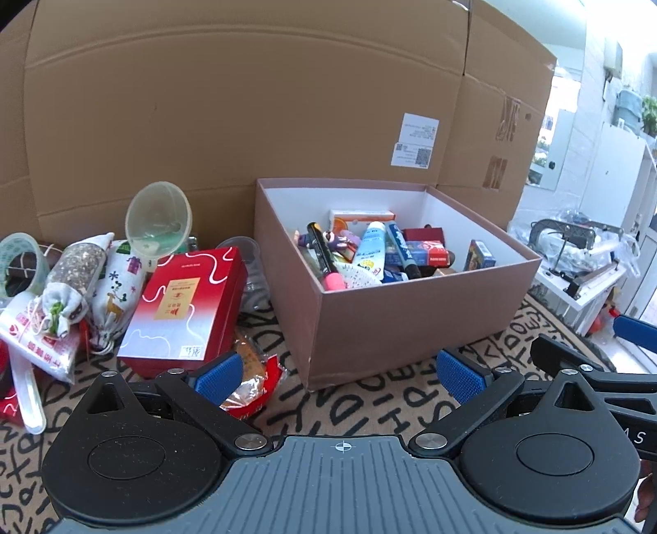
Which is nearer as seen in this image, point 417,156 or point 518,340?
point 518,340

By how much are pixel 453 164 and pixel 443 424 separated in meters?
0.56

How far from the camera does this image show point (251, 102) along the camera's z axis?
33.2cm

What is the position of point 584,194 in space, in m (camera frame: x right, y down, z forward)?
(0.954, -0.330, 0.893)

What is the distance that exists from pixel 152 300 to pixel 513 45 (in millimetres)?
739

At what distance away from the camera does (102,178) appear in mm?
297

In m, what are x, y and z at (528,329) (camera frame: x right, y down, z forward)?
(0.283, 0.077, 0.399)

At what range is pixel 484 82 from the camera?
438 mm

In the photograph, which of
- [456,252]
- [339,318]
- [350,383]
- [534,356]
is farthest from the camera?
[456,252]

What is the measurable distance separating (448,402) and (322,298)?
180 mm

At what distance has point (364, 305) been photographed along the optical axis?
23.0 cm

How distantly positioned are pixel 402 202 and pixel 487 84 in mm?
295

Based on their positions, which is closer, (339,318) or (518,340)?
(339,318)

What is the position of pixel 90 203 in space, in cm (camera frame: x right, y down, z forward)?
(-34.1, -10.3, 30.4)

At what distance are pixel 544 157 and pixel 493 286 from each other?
2.270ft

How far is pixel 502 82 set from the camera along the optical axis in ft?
1.48

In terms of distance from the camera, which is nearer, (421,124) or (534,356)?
(534,356)

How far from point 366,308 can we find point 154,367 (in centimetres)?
19.6

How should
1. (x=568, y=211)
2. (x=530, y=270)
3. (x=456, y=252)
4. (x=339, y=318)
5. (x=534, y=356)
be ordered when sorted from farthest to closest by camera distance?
1. (x=568, y=211)
2. (x=456, y=252)
3. (x=530, y=270)
4. (x=339, y=318)
5. (x=534, y=356)

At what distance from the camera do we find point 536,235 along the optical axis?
606mm

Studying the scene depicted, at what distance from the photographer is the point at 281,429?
0.24 metres

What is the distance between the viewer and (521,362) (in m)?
0.34

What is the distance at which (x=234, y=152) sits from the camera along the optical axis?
364 millimetres
